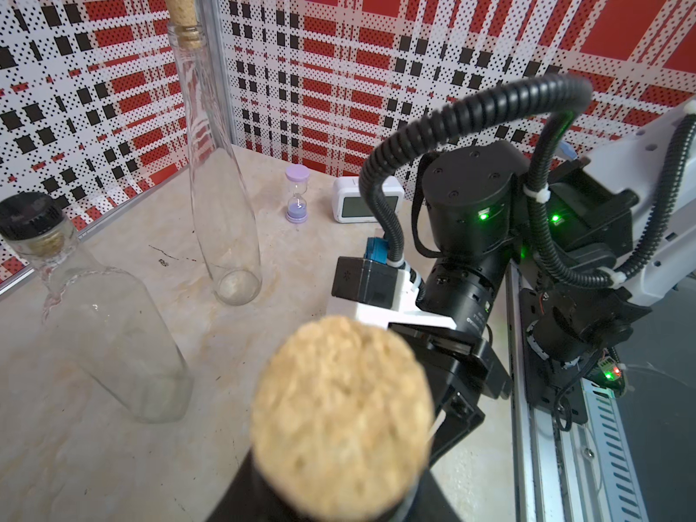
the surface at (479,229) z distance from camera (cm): 19.2
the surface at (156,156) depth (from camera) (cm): 62.1
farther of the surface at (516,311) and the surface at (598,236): surface at (516,311)
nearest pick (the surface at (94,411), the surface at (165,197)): surface at (94,411)
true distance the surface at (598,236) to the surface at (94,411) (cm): 50.3
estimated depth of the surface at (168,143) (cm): 63.6
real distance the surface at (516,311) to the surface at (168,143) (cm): 76.6
